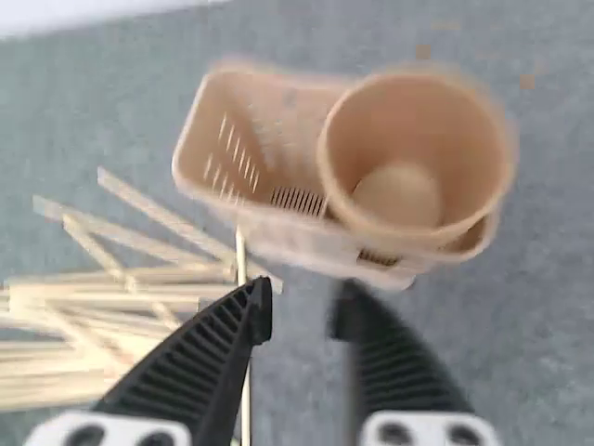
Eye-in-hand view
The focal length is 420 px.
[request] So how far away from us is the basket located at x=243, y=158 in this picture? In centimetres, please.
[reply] Approximately 28 centimetres.
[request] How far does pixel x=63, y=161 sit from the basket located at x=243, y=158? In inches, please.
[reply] I'd say 8 inches.
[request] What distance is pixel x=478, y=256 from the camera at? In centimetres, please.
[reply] It's roughly 33 centimetres from the lens.
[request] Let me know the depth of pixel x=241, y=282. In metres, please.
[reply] Roughly 0.34 metres.
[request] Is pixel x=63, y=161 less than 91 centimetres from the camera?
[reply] yes
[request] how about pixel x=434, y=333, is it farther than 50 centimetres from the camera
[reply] no
